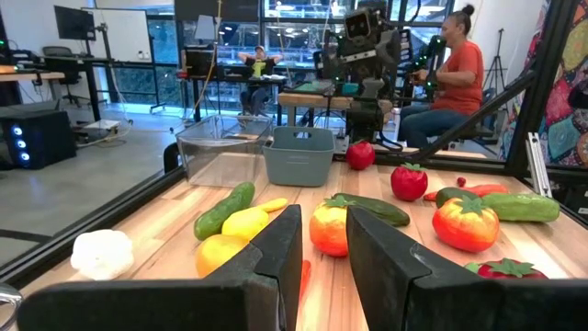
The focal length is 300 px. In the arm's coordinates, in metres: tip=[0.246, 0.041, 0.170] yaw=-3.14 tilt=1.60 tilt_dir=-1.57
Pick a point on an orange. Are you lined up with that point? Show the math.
Orange: pixel (221, 246)
Where the gripper would land if lowered straight down: below the picture
Gap right in the picture ≈ -0.085 m
Gap up in the picture ≈ 0.175 m
Picture right, in the arm's axes = (cos(yaw), sin(yaw)) = (cos(-3.14), sin(-3.14)) = (-1.000, -0.002)
Picture up, in the arm's axes = (-sin(yaw), cos(yaw)) = (0.002, -1.000)
Move = gap right × picture right + gap up × picture up = -0.085 × (-1.000, -0.002) + 0.175 × (0.002, -1.000) = (0.085, -0.175) m
New position = tip + move = (0.246, 0.041) + (0.085, -0.175) = (0.331, -0.134) m
Length of the move = √(0.085² + (-0.175)²) = 0.195 m
Lined up (within 0.02 m)? 0.195 ≥ 0.02, so no
